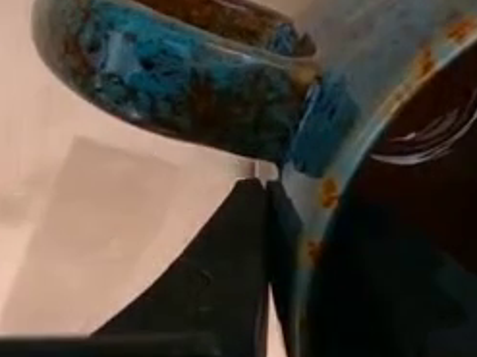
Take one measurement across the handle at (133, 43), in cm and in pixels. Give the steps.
True span: about 4.4 cm
Endpoints: (34, 8), (304, 103)
Span in the image = sqrt((304 - 34)^2 + (103 - 8)^2) = 286 px
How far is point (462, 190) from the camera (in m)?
0.152
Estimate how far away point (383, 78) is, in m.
0.076
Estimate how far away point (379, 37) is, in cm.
8.4
